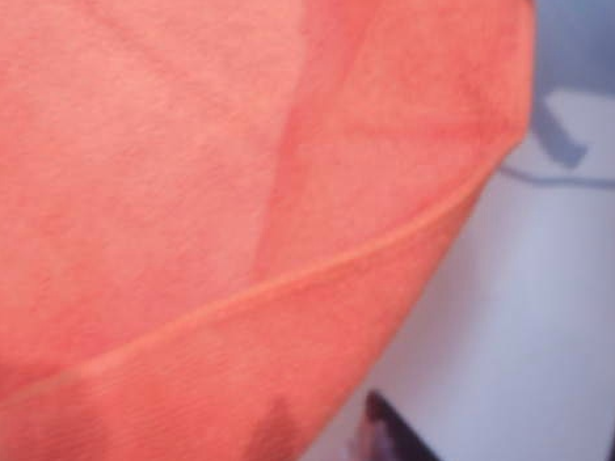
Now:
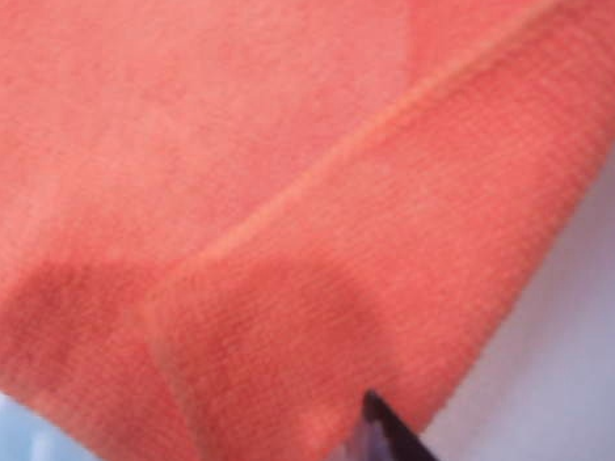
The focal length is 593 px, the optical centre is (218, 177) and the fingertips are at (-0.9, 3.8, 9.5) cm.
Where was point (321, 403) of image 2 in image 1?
out of view
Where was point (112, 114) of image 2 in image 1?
out of view
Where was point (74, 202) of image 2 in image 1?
out of view
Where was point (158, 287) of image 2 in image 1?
[6, 402]
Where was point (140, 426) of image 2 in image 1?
out of view
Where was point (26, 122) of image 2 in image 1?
out of view
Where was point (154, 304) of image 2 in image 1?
out of view
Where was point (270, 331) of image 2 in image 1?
out of view
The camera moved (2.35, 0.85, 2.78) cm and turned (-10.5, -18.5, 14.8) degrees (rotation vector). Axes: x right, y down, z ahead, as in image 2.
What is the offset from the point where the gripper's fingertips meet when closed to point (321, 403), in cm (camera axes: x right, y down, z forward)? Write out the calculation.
Same point in image 1: out of view, so can't triangulate
Estimated depth ≈ 12.7 cm
Right of the camera = (x - centre x) × depth / focal length = (321 - 218) × 12.7 / 593 = 2.2 cm
Down from the camera = (y - centre y) × depth / focal length = (403 - 177) × 12.7 / 593 = 4.8 cm
From the fingertips = (right, down, depth) - fingertips = (2.2, 4.8, 12.7) - (-0.9, 3.8, 9.5) = (3.1, 1.0, 3.2) cm
If I closed now, would that point be between the fingertips? no
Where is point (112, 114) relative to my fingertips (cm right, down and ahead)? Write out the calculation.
Same point in image 1: out of view, so can't triangulate
Estimated depth ≈ 15.8 cm
Right of the camera = (x - centre x) × depth / focal length = (112 - 218) × 15.8 / 593 = -2.8 cm
Down from the camera = (y - centre y) × depth / focal length = (114 - 177) × 15.8 / 593 = -1.7 cm
From the fingertips = (right, down, depth) - fingertips = (-2.8, -1.7, 15.8) - (-0.9, 3.8, 9.5) = (-1.9, -5.5, 6.3) cm
If I closed now, would that point be between the fingertips? no
